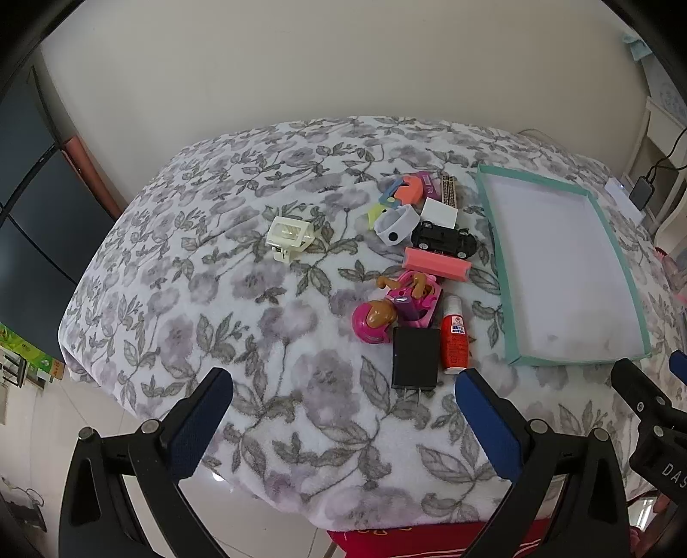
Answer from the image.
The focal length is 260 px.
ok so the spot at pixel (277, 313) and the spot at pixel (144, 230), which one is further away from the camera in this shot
spot at pixel (144, 230)
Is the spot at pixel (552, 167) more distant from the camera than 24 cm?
yes
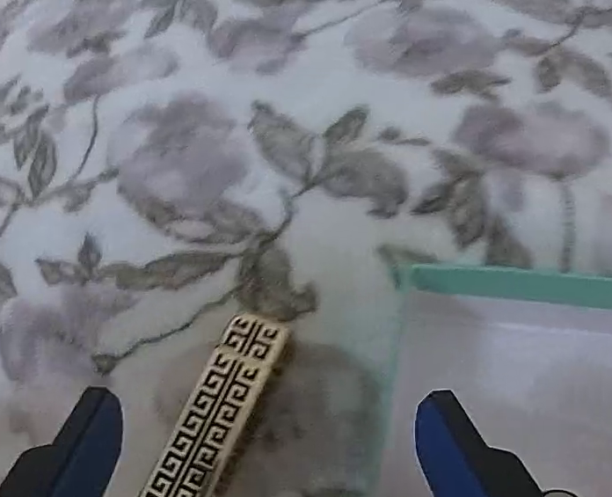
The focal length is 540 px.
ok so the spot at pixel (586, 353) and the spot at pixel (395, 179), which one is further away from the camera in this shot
spot at pixel (395, 179)
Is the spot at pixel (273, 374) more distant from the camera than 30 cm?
no
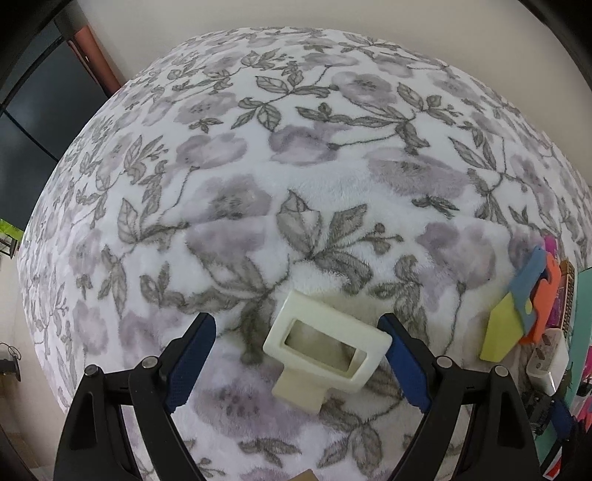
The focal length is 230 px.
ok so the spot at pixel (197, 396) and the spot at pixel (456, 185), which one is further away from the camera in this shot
spot at pixel (456, 185)
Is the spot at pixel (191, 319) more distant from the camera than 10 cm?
yes
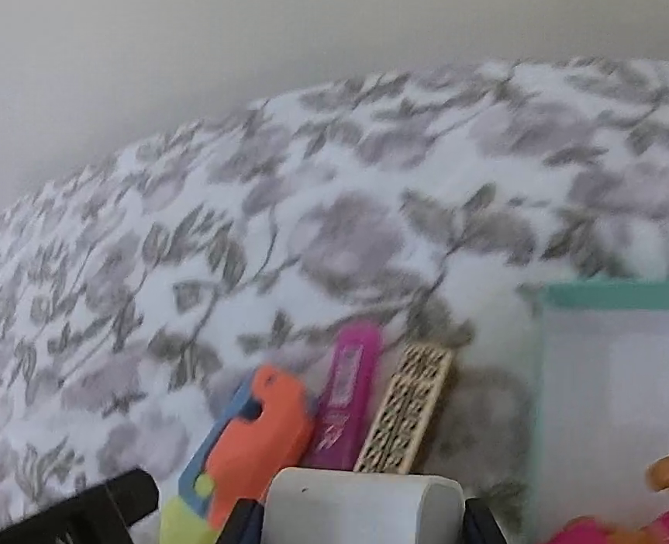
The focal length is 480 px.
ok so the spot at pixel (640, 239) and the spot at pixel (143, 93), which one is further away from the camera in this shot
spot at pixel (143, 93)
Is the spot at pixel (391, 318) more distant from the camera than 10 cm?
yes
